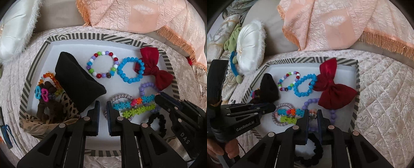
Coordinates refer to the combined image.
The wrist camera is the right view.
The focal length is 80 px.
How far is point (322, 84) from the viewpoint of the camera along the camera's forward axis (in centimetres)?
15.9

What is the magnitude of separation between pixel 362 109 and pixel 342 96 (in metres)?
0.051

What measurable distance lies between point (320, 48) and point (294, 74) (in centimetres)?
14.6

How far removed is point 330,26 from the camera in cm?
18.7

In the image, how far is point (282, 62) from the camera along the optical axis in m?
0.254

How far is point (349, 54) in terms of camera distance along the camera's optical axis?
0.724 feet

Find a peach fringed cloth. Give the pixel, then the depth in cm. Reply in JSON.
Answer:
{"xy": [323, 26], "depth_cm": 20.0}

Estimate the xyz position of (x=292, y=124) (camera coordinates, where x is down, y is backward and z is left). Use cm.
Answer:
(6.5, -14.8, 3.7)

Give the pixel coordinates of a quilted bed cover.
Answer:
(388, 98)

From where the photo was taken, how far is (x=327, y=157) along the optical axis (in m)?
0.095

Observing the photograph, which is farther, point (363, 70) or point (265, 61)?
point (265, 61)

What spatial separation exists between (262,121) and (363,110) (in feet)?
0.774

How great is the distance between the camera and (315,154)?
0.104 meters

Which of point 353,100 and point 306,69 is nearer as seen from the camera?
point 353,100

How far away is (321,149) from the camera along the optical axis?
0.330 feet

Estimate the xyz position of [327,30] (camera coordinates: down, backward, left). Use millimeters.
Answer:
(-205, -205, -55)

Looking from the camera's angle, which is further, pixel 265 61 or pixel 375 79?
pixel 265 61

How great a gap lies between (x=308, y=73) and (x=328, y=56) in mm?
98

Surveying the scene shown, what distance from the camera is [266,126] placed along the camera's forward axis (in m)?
0.162

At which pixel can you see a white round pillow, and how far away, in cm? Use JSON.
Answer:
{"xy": [250, 47], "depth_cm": 28.3}
